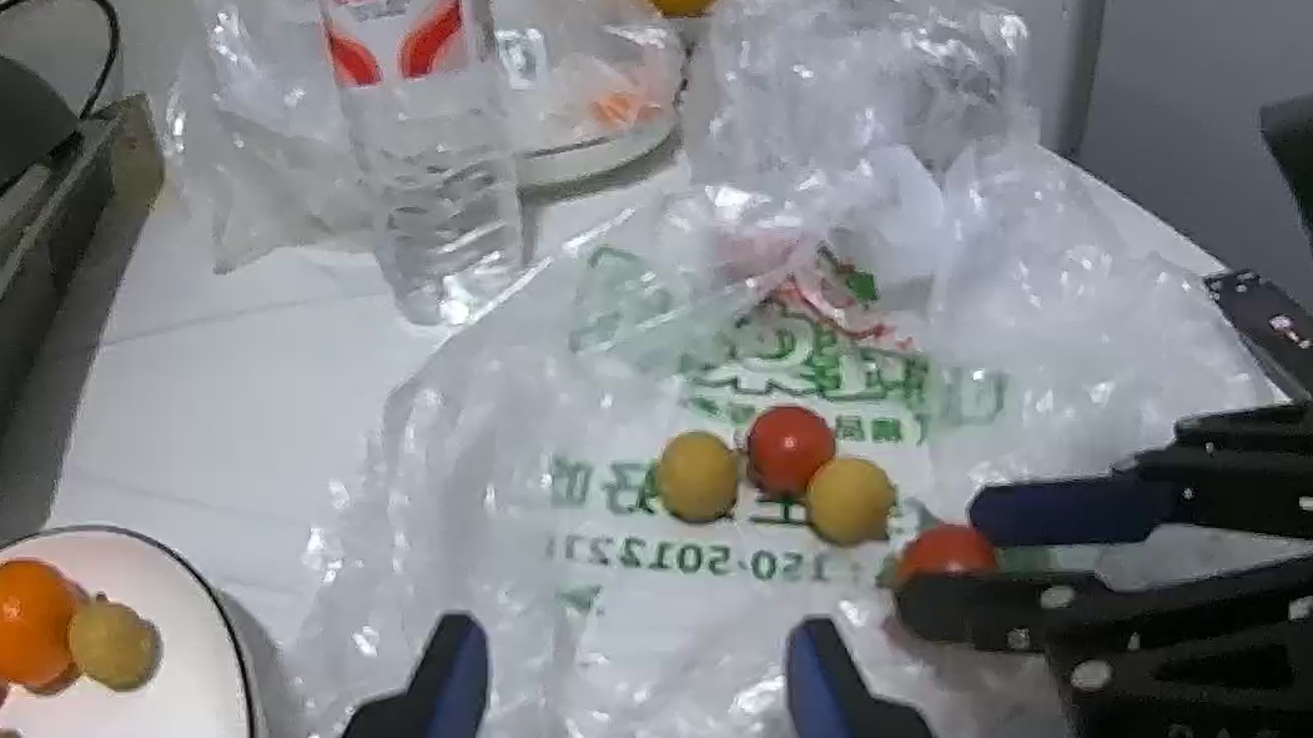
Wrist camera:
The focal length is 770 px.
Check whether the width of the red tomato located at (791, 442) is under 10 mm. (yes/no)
No
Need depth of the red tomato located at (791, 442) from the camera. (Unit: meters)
Approximately 0.224 m
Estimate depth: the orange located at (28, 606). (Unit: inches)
Approximately 6.6 in
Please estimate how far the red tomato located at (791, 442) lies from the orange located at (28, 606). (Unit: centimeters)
Approximately 23.4 cm
